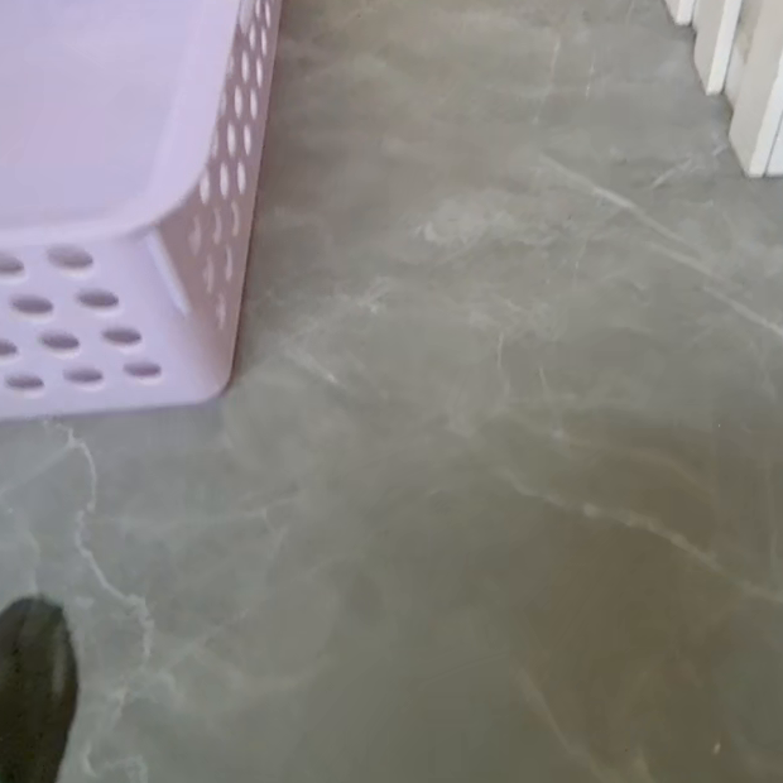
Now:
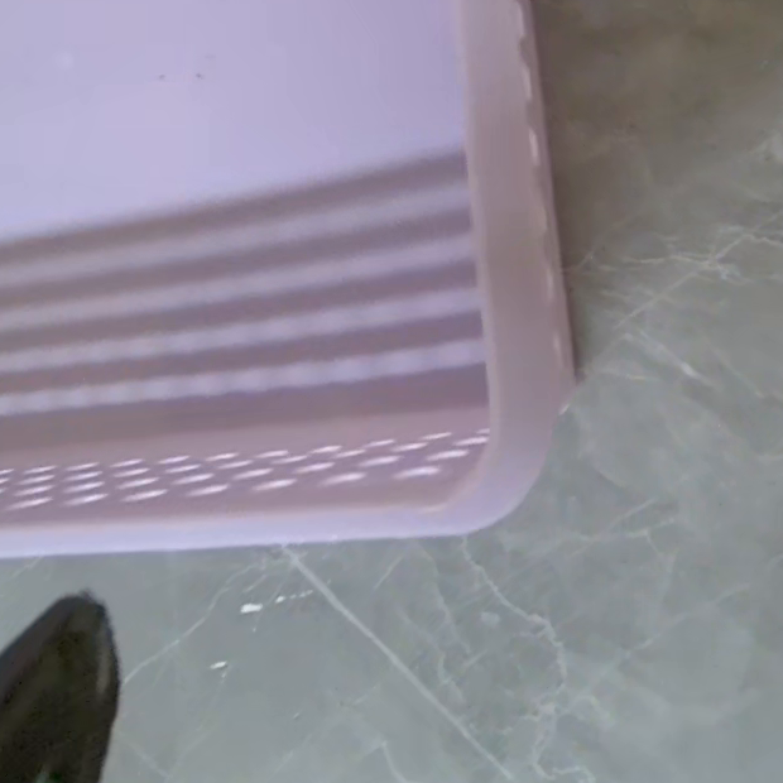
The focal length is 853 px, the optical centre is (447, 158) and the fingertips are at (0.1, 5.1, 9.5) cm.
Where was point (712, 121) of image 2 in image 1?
[384, 211]
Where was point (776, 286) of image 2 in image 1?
[412, 319]
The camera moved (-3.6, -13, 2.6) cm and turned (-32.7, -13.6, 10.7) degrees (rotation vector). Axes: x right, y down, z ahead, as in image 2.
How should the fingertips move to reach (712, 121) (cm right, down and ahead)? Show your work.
Same point in image 1: (384, 211)
Lens distortion: small
Without the rotation = (384, 211) rotated by (32.7, 13.6, -10.7) degrees = (559, -328)
Shift in y = -328 - 121 = -449 px
Pixels from centre = -328 - 158 = -486 px
Depth = (focal length · move down - pixels from centre · move ahead) / shift = (853 · (-13) - (-486) · 2.6) / (-449) = (-11089 - (-1263.6)) / (-449) = -9825.4 / (-449) = 21.9 cm
Right of the camera = (x - centre x) · depth / focal length = (712 - 447) · 21.9 / 853 = 6.8 cm
Down from the camera = (y - centre y) · depth / focal length = (121 - 158) · 21.9 / 853 = -0.9 cm
Offset = (right, down, depth) - fingertips = (6.8, -0.9, 21.9) - (0.1, 5.1, 9.5) = (6.7, -6.0, 12.4) cm
Between the fingers? no
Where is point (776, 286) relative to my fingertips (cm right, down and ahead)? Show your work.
Same point in image 1: (412, 319)
Lens distortion: small
Without the rotation = (412, 319) rotated by (32.7, 13.6, -10.7) degrees = (609, -205)
Shift in y = -205 - 286 = -491 px
Pixels from centre = -205 - 158 = -363 px
Depth = (focal length · move down - pixels from centre · move ahead) / shift = (853 · (-13) - (-363) · 2.6) / (-491) = (-11089 - (-943.8)) / (-491) = -10145.2 / (-491) = 20.7 cm
Right of the camera ≈ 8.0 cm
Down from the camera ≈ 2.9 cm
Offset = (right, down, depth) - fingertips = (8.0, 2.9, 20.7) - (0.1, 5.1, 9.5) = (7.9, -2.2, 11.2) cm
Between the fingers? no
